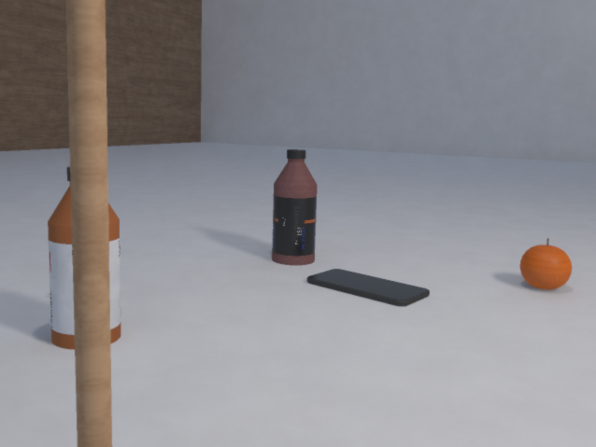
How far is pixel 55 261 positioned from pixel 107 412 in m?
0.387

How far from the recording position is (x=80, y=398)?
21.3 centimetres

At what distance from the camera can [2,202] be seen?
1441mm

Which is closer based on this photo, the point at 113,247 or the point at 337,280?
the point at 113,247

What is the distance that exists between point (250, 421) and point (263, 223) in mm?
834

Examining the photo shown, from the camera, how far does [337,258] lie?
3.220 feet

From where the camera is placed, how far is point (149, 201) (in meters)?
1.544

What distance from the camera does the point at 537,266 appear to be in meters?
0.820

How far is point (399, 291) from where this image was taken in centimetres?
78.0

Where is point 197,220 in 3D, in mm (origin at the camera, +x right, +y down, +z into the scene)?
(-216, -6, 1285)

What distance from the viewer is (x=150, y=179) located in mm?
2032

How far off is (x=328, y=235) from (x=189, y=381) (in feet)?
2.221

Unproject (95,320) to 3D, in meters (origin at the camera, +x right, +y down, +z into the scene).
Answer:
(-0.070, 0.034, 0.208)

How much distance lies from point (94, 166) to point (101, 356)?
2.66 inches

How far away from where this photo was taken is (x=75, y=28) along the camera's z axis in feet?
0.623

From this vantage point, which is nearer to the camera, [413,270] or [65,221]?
[65,221]

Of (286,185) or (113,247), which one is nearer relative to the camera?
(113,247)
